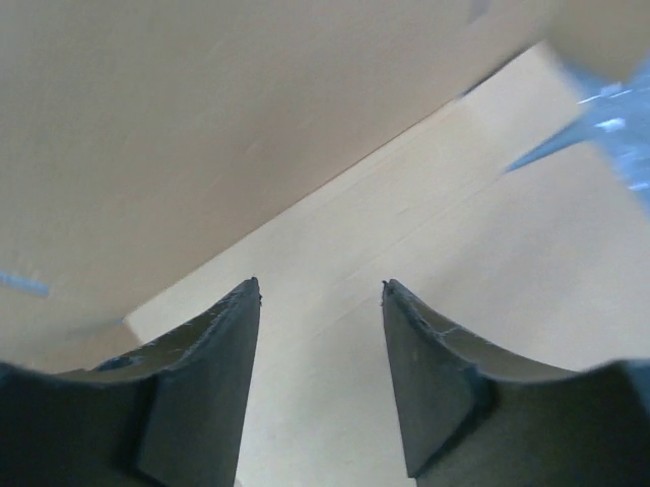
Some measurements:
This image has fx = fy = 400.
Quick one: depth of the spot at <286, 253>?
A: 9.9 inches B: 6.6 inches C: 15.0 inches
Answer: A
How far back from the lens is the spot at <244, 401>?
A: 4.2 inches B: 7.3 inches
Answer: A
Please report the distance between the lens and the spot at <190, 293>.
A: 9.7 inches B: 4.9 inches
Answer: A
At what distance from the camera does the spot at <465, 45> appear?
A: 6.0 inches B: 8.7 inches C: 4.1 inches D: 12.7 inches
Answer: B
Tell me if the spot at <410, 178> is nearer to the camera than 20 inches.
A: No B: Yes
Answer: B
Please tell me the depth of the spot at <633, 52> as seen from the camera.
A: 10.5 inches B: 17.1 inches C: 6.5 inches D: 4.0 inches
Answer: A
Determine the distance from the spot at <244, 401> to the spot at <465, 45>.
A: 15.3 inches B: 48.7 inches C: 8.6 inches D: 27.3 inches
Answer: C
